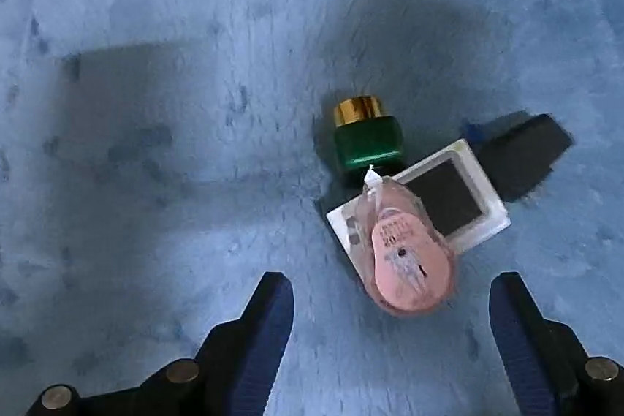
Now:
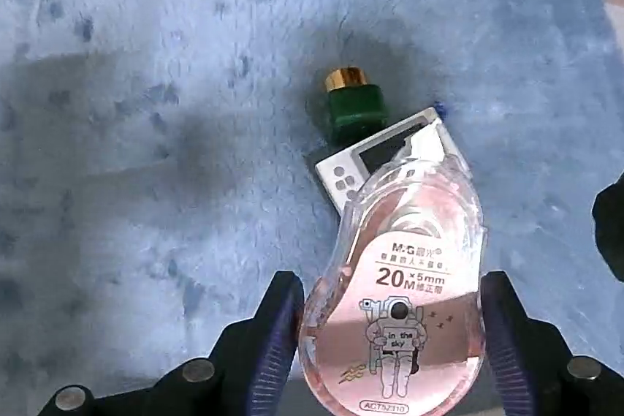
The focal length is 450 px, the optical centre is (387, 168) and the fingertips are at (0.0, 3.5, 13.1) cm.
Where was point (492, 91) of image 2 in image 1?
[534, 106]
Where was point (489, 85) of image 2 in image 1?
[530, 99]
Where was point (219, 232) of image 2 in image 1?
[225, 290]
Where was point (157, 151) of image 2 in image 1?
[155, 202]
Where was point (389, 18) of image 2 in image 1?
[409, 27]
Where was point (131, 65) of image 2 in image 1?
[122, 105]
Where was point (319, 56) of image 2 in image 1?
[328, 80]
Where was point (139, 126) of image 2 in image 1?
[134, 174]
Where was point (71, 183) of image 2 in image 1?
[70, 238]
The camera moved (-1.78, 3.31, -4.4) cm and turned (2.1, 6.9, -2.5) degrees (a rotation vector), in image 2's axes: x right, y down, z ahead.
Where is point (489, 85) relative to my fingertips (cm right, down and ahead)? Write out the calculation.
Same point in image 1: (530, 99)
Lens distortion: small
Without the rotation = (530, 99) rotated by (-2.1, -6.9, 2.5) degrees = (474, 123)
Parallax in y = 123 - 85 = 38 px
Pixels from centre = 123 - 168 = -45 px
Depth = (focal length * move down - pixels from centre * move ahead) / parallax = (450 * 3.31 - (-45) * (-4.4)) / 38 = (1489.5 - 198) / 38 = 1291.5 / 38 = 34.0 cm
Right of the camera: about 7.9 cm
Down from the camera: about -6.5 cm
Offset = (right, down, depth) - fingertips = (7.9, -6.5, 34.0) - (0.0, 3.5, 13.1) = (7.9, -10.0, 20.9) cm
If I closed now, would that point be between the fingertips? no
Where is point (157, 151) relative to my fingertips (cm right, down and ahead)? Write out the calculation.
Same point in image 1: (155, 202)
Lens distortion: large, but it mostly cancels out here
Without the rotation = (155, 202) rotated by (-2.1, -6.9, 2.5) degrees = (79, 210)
Parallax in x = 79 - 157 = -78 px
Pixels from centre = 79 - 387 = -308 px
Depth = (focal length * move right - pixels from centre * move ahead) / parallax = (450 * (-1.78) - (-308) * (-4.4)) / (-78) = (-801 - 1355.2) / (-78) = -2156.2 / (-78) = 27.6 cm
Right of the camera: about -15.5 cm
Down from the camera: about -1.1 cm
Offset = (right, down, depth) - fingertips = (-15.5, -1.1, 27.6) - (0.0, 3.5, 13.1) = (-15.5, -4.6, 14.5) cm
If I closed now, would that point be between the fingertips? no
